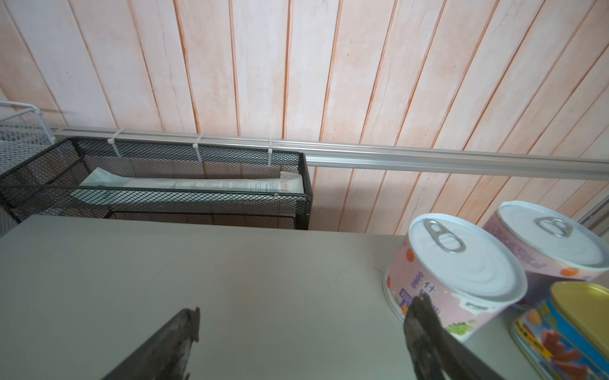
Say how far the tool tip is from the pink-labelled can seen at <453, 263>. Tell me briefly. roughly 12.5 cm
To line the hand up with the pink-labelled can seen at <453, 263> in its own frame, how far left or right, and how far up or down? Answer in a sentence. The gripper should go 11.2 cm right and 2.0 cm down.
